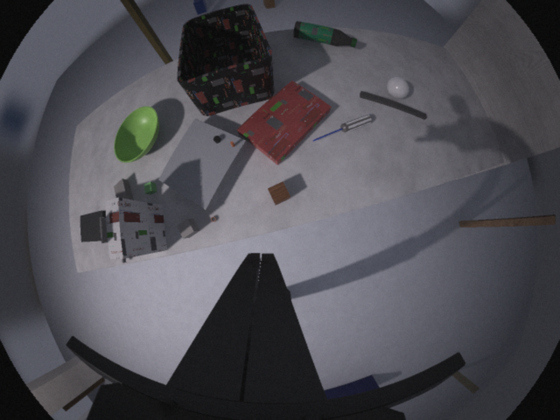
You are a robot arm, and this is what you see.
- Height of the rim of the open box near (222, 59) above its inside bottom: 11.2 cm
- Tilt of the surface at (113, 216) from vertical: 90 deg
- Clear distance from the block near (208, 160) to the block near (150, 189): 2.9 cm
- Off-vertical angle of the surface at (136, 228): 0 deg
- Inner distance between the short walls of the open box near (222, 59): 25.9 cm
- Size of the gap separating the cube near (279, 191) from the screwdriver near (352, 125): 10.3 cm
